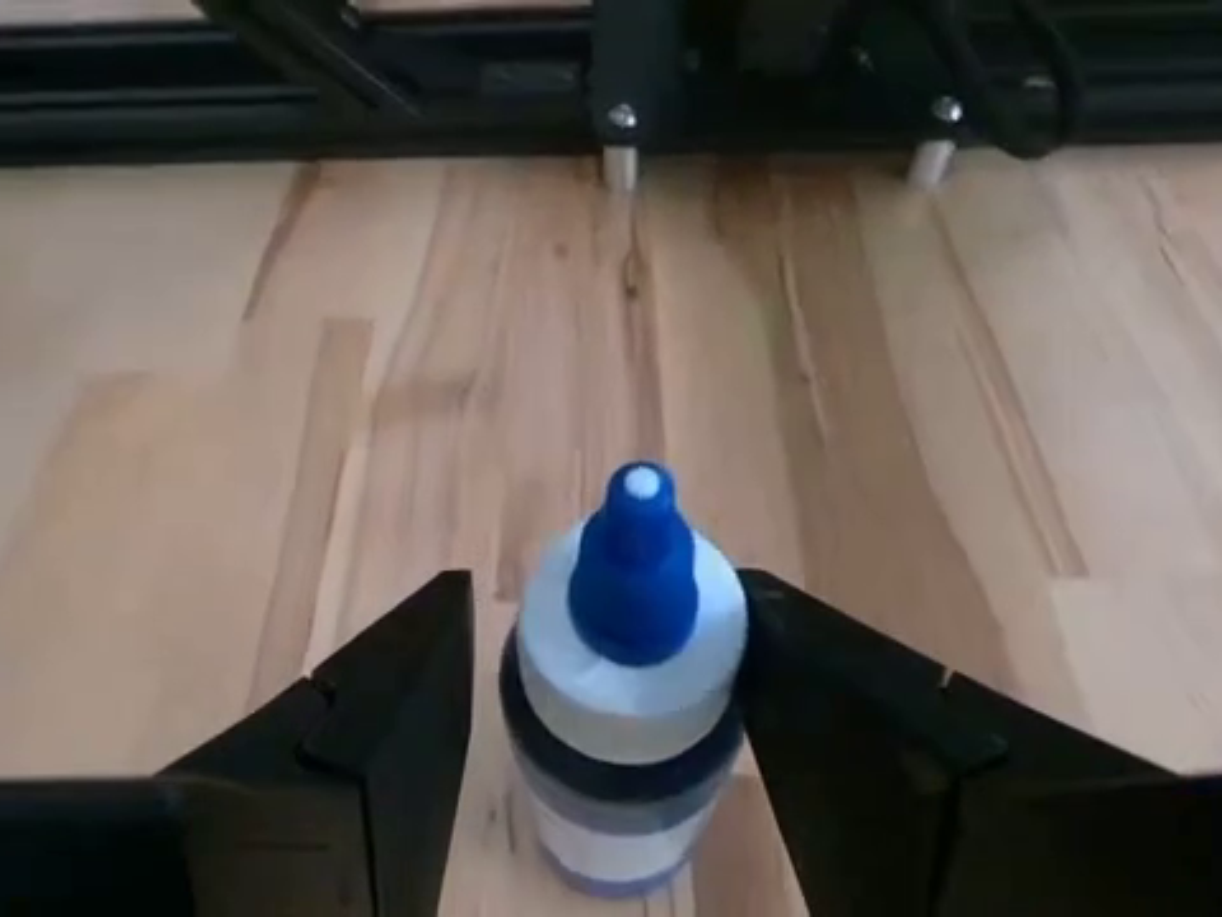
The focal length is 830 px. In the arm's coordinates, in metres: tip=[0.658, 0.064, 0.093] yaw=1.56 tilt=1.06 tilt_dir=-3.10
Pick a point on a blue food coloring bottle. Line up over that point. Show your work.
Blue food coloring bottle: at (630, 689)
Going straight down, the gripper lands at: (610, 599)
Gap right in the image ≈ 0.001 m
Gap up in the image ≈ -0.015 m
Image right, in the arm's axes = (cos(yaw), sin(yaw)) = (cos(1.56), sin(1.56)) = (0.011, 1.000)
Image up, in the arm's axes = (-sin(yaw), cos(yaw)) = (-1.000, 0.011)
Move = gap right · image right + gap up · image up = 0.001 · (0.011, 1.000) + (-0.015) · (-1.000, 0.011) = (0.015, 0.001) m
Goal = tip + move = (0.658, 0.064) + (0.015, 0.001) = (0.673, 0.065) m
Length of the move = √(0.015² + 0.001²) = 0.015 m
Lined up before moving (within 0.02 m)? 0.015 < 0.02, so yes
